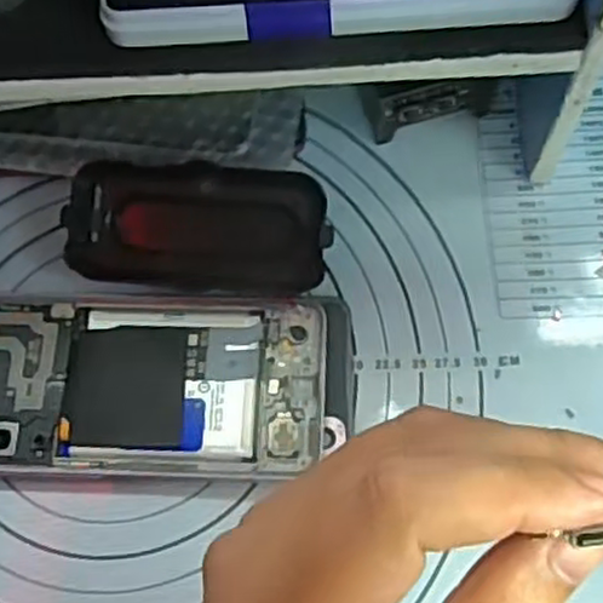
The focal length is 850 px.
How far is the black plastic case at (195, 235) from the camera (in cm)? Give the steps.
Endpoints: (63, 218), (331, 232)
True size ≈ 11.5 cm
Size in pixels = sqrt((331 - 63)^2 + (232 - 218)^2) = 268 px
Depth = focal length * true size / size in pixels = 850 * 11.5 / 268 = 36.5 cm
